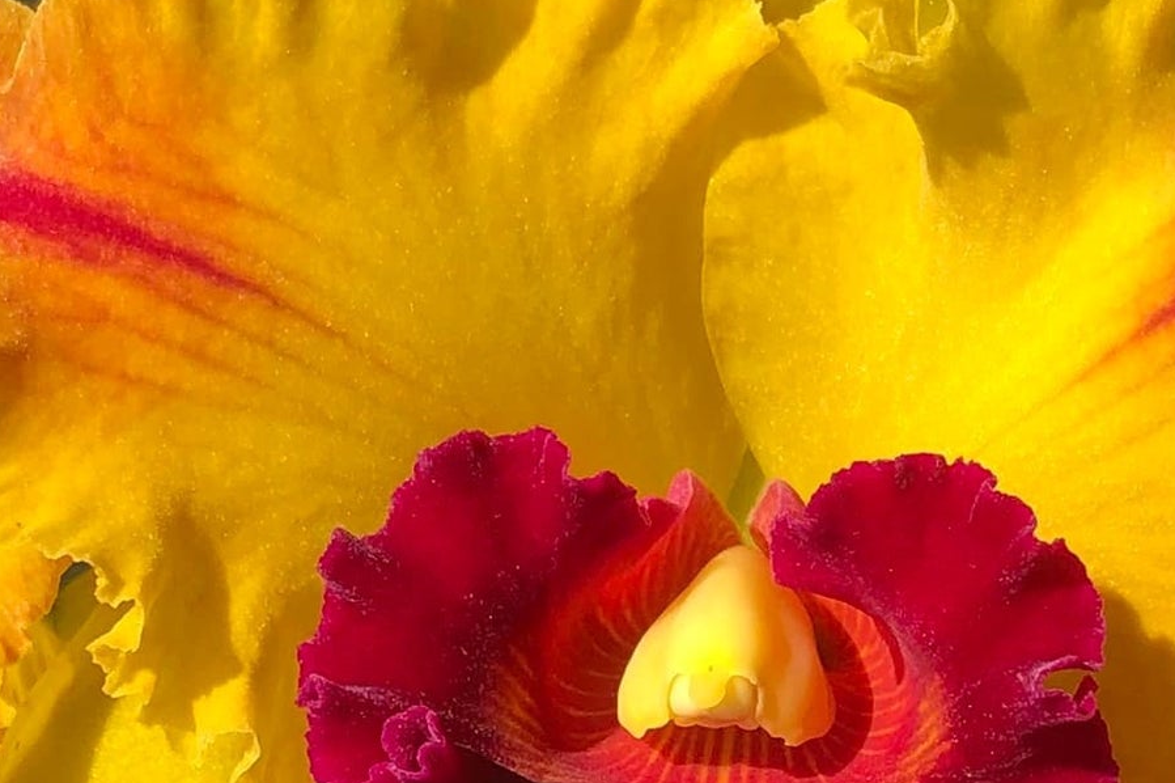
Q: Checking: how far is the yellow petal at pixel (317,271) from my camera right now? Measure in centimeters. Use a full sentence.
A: From the viewpoint of this photo, the yellow petal at pixel (317,271) is 21.8 centimeters away.
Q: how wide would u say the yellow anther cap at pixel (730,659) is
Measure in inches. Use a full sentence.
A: From the image, the width of the yellow anther cap at pixel (730,659) is estimated at 0.6 inches.
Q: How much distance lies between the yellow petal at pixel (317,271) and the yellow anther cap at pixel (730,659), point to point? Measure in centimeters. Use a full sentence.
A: The yellow petal at pixel (317,271) and the yellow anther cap at pixel (730,659) are 4.4 centimeters apart.
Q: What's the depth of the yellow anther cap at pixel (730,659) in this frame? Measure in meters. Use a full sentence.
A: Looking through the camera, the yellow anther cap at pixel (730,659) is about 0.228 meters away.
